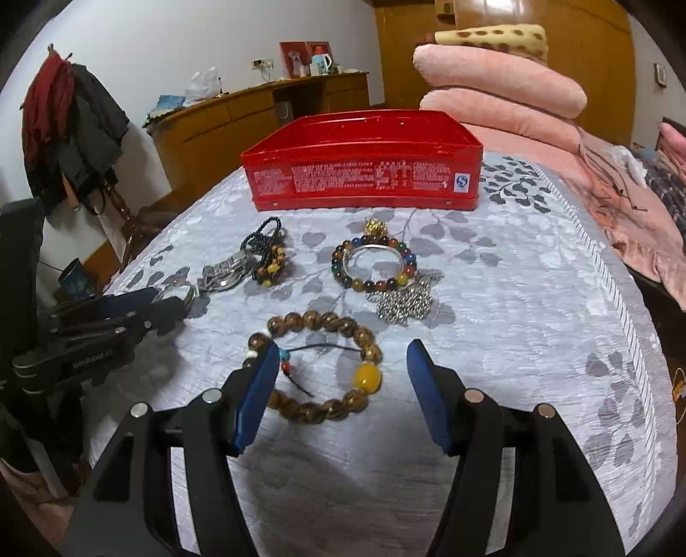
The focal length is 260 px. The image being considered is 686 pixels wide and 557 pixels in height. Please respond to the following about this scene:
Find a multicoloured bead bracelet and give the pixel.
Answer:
(373, 262)

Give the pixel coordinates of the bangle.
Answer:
(189, 294)

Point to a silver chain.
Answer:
(402, 302)

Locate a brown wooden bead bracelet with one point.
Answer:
(326, 321)

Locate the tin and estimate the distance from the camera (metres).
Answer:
[365,180], 0.237 metres

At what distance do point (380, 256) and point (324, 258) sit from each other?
0.044 metres

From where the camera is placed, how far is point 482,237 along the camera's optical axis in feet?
0.676

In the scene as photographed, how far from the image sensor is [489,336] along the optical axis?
0.457 ft

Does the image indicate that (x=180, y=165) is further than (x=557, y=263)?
Yes

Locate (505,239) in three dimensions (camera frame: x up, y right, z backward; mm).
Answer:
(37, 144, -201)

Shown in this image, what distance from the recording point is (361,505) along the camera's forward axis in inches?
3.31

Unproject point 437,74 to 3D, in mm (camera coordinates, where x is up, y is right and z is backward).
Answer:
(743, 336, -683)

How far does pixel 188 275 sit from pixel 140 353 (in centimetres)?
8.8

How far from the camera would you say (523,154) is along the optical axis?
0.564 m

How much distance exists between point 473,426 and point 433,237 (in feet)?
0.577

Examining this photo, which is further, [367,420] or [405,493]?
[367,420]

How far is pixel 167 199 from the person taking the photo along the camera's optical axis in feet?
5.110

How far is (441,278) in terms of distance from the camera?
6.99 inches

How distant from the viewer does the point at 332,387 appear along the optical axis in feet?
0.431

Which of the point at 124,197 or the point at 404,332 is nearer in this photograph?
the point at 404,332

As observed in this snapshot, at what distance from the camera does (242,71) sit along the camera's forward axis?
155.8 centimetres

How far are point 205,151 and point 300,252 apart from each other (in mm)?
1543
